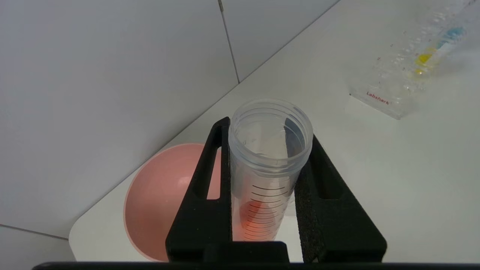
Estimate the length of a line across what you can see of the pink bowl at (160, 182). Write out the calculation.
Actual size ≈ 13.4 cm
Edges: (139, 252), (172, 147)
Size in pixels = √((172 − 139)² + (252 − 147)²) = 110 px
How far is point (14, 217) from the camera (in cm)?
31.0
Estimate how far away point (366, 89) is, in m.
0.40
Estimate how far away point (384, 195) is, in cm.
32.7
